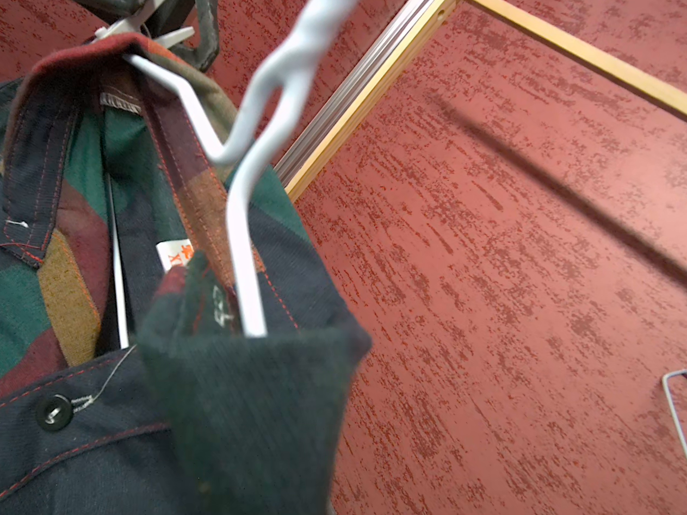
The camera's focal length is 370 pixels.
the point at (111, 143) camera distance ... 16 cm
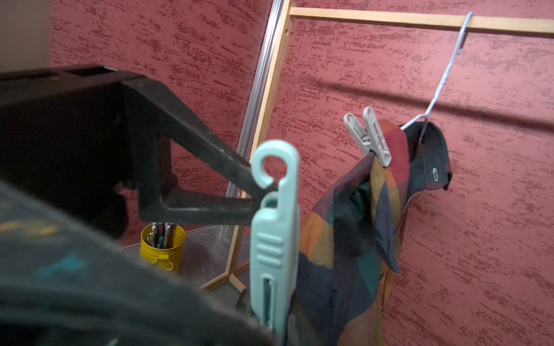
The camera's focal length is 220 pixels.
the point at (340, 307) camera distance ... 22 cm
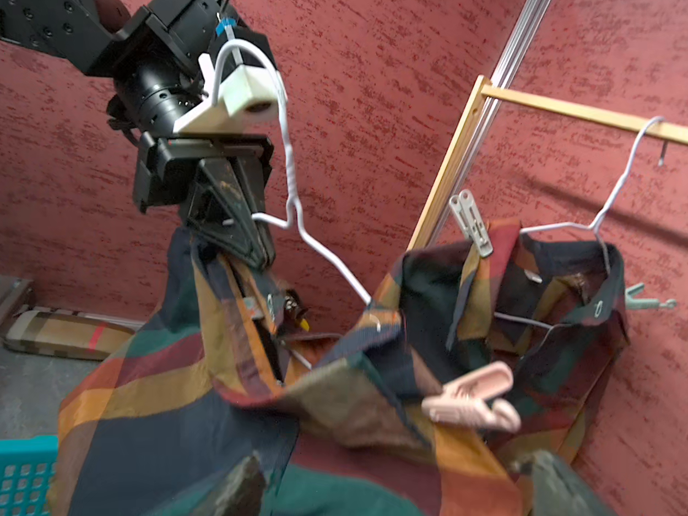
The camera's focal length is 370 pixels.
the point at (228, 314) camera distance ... 30 cm
